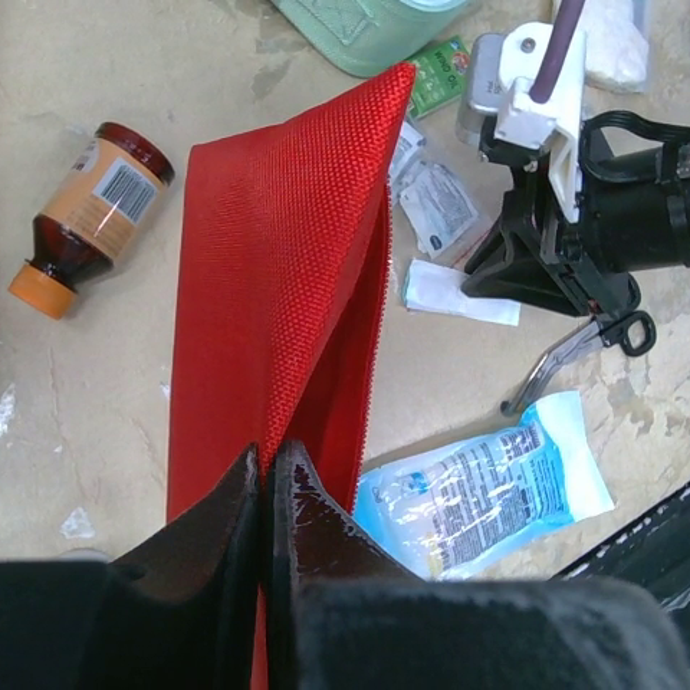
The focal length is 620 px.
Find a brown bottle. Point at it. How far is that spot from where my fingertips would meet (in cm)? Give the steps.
Where the fingertips would meet: at (277, 455), depth ≈ 14.8 cm
Brown bottle: at (99, 209), depth ≈ 29.6 cm
Forward = object depth - fingertip depth = 29.6 - 14.8 = 14.8 cm
Right of the fingertips ≈ -9.3 cm
Down from the fingertips ≈ -9.3 cm
Straight-line distance = √(forward² + right² + down²) = √(14.8² + (-9.3)² + (-9.3)²) = 19.8 cm
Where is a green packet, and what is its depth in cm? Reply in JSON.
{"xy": [442, 61], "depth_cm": 38.7}
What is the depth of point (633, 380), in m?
0.45
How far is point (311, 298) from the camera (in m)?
0.13
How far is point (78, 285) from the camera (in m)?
0.33
